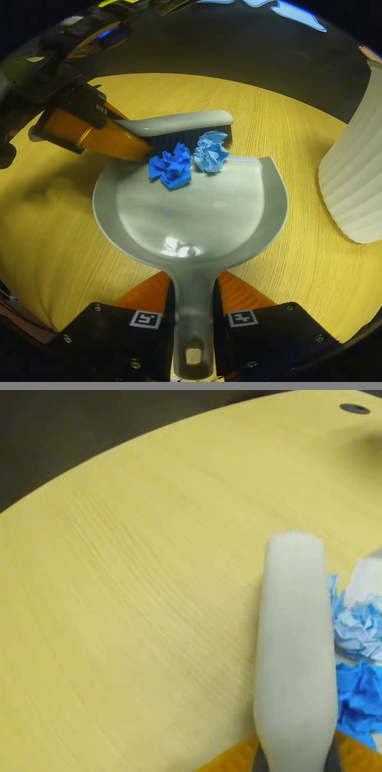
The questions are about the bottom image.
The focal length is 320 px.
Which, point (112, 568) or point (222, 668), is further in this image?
point (112, 568)

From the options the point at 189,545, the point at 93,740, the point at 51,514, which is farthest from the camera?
the point at 51,514

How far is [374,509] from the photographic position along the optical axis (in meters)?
0.266

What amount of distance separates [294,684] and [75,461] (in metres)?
0.436

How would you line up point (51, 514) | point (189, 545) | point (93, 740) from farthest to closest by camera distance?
point (51, 514) > point (189, 545) > point (93, 740)

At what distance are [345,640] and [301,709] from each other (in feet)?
0.256

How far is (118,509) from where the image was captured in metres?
0.327

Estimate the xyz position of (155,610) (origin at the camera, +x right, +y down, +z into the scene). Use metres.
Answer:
(-0.028, 0.025, 0.242)

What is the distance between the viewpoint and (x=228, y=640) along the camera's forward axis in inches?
8.45

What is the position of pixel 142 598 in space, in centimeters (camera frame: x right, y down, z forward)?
(-4.0, 1.5, 25.1)

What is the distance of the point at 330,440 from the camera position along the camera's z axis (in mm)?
357

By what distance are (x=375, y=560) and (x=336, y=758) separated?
0.192m

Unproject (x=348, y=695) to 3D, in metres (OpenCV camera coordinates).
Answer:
(0.082, 0.072, 0.142)

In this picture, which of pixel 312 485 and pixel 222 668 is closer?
pixel 222 668

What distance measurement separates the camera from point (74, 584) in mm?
276

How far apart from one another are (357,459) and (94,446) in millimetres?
364

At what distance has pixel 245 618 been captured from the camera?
22.2 centimetres

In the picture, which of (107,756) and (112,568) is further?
(112,568)

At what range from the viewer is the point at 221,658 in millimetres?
208

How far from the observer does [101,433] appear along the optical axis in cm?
39.8

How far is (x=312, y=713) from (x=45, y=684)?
20.7cm

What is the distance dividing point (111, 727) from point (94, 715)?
0.056ft

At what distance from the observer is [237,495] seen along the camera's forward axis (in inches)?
12.06
